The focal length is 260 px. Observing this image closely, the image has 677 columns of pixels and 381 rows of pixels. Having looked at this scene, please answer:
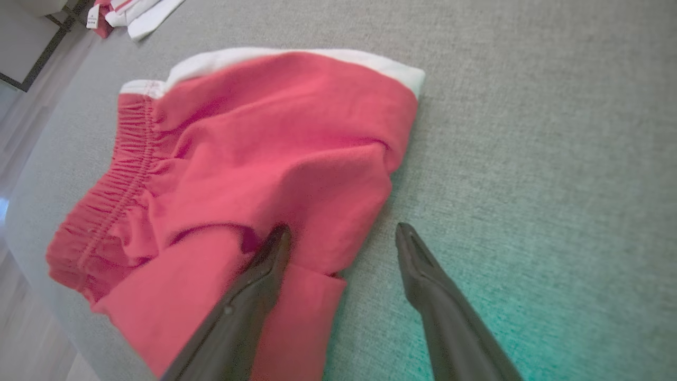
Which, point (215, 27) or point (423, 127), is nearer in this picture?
point (423, 127)

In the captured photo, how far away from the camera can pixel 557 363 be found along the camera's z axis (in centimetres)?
8.3

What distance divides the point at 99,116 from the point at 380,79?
297mm

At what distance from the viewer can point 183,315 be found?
8.1cm

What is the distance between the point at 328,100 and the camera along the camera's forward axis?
97mm

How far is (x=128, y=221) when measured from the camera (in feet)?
0.37

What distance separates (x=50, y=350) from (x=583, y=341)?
14.49 inches

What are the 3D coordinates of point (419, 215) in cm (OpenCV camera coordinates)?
(3.4, 0.2, 11.1)

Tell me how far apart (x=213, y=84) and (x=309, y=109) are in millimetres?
45

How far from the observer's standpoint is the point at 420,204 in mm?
112

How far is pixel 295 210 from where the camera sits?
102 mm

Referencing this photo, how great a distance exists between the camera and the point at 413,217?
112 mm

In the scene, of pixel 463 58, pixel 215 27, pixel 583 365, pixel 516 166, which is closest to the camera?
pixel 583 365

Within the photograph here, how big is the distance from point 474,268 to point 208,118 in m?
0.12

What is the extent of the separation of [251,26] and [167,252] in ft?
0.61

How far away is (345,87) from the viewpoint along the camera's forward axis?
0.319 feet

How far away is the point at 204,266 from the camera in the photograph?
0.09 metres

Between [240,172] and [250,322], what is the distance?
0.192ft

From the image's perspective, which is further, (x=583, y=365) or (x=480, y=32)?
(x=480, y=32)

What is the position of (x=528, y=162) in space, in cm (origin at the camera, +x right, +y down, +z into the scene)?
(7.5, -1.9, 10.1)

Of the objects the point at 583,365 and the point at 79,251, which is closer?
the point at 583,365

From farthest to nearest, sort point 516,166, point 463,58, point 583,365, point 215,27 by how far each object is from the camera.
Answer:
1. point 215,27
2. point 463,58
3. point 516,166
4. point 583,365

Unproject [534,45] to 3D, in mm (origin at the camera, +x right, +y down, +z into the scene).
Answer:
(89, -75, 113)
